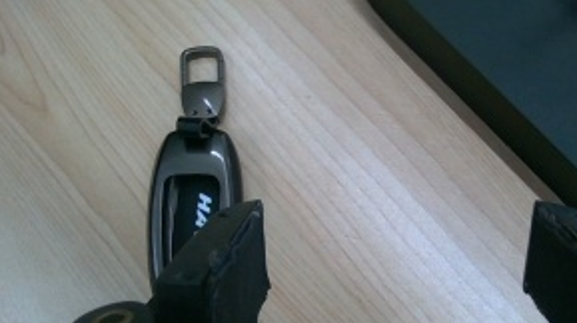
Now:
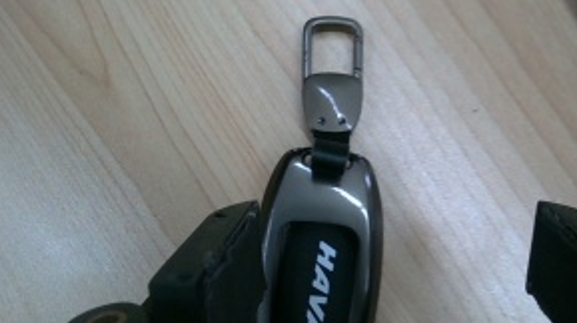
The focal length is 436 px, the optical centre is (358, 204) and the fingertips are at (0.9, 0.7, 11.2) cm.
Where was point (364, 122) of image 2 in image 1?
[230, 114]
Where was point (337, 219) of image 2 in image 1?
[204, 171]
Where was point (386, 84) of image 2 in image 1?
[242, 86]
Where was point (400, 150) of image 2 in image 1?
[258, 130]
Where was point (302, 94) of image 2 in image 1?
[181, 97]
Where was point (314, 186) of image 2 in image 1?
[187, 151]
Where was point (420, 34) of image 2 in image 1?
[265, 52]
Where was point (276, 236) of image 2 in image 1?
[162, 187]
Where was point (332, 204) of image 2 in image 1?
[200, 162]
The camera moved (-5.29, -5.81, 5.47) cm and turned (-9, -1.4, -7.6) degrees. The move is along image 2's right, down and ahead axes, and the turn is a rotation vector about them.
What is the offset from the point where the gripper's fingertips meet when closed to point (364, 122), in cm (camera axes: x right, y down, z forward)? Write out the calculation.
Match in image 1: (230, 114)
Lens distortion: small
With the camera's turn undone = (230, 114) rotated by (9, 1.4, 7.6) degrees = (254, 24)
Shift in x = 254 - 364 = -110 px
Pixels from centre = 254 - 358 = -104 px
Depth = (focal length * move right - pixels from centre * move ahead) / shift = (436 * (-5.29) - (-104) * 5.47) / (-110) = (-2306.44 - (-568.88)) / (-110) = -1737.56 / (-110) = 15.8 cm
Right of the camera = (x - centre x) * depth / focal length = (364 - 358) * 15.8 / 436 = 0.2 cm
Down from the camera = (y - centre y) * depth / focal length = (122 - 204) * 15.8 / 436 = -3.0 cm
From the fingertips = (right, down, depth) - fingertips = (0.2, -3.0, 15.8) - (0.9, 0.7, 11.2) = (-0.7, -3.7, 4.6) cm
Is that point where the fingertips would close? no
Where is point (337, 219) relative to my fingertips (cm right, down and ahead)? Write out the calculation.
Match in image 1: (204, 171)
Lens distortion: small
With the camera's turn undone = (204, 171) rotated by (9, 1.4, 7.6) degrees = (222, 81)
Shift in y = 81 - 219 = -138 px
Pixels from centre = 81 - 204 = -123 px
Depth = (focal length * move down - pixels from centre * move ahead) / shift = (436 * (-5.81) - (-123) * 5.47) / (-138) = (-2533.16 - (-672.81)) / (-138) = -1860.35 / (-138) = 13.5 cm
Right of the camera = (x - centre x) * depth / focal length = (337 - 358) * 13.5 / 436 = -0.7 cm
Down from the camera = (y - centre y) * depth / focal length = (219 - 204) * 13.5 / 436 = 0.5 cm
From the fingertips = (right, down, depth) - fingertips = (-0.7, 0.5, 13.5) - (0.9, 0.7, 11.2) = (-1.6, -0.2, 2.3) cm
Is that point where the fingertips would close? no
